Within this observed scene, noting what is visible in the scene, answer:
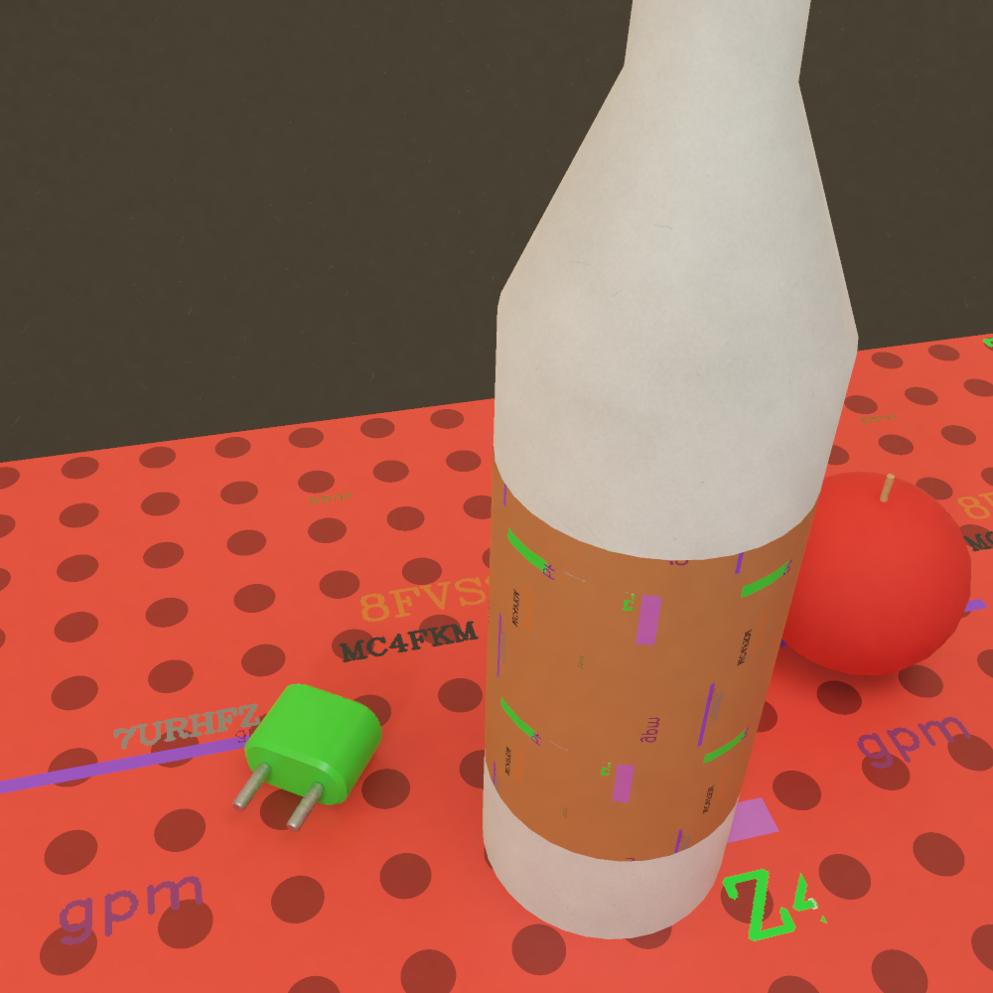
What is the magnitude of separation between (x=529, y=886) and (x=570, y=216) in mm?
201

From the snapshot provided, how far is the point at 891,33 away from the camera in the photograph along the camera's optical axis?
387.9 centimetres

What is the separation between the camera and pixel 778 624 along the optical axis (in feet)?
0.887

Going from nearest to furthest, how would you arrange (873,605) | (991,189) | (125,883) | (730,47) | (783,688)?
(730,47)
(125,883)
(873,605)
(783,688)
(991,189)

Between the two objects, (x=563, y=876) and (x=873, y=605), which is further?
(x=873, y=605)

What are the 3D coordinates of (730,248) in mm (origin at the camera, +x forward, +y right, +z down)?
(206, 42, -45)

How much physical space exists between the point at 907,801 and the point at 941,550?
0.271ft

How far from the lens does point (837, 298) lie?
0.733 feet

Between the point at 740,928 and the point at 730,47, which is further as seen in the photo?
the point at 740,928

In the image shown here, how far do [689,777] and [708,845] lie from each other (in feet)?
0.139

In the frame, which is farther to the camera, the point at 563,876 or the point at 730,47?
the point at 563,876

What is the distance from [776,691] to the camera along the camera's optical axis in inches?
16.03

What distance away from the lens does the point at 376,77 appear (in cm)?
342.9

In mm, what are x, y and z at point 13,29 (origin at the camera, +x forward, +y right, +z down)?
(3686, -1558, -1506)

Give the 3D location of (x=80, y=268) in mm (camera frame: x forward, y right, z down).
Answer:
(2489, -905, -496)

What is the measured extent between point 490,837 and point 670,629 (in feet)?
0.412

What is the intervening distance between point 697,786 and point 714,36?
0.598 feet

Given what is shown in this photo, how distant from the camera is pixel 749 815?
0.367m

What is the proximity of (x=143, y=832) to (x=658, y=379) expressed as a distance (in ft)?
0.778

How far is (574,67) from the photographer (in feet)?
11.632

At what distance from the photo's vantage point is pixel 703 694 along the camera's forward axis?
0.267 meters

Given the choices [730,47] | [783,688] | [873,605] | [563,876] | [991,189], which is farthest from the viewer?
[991,189]

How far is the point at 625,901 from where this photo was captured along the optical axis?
32.0 centimetres
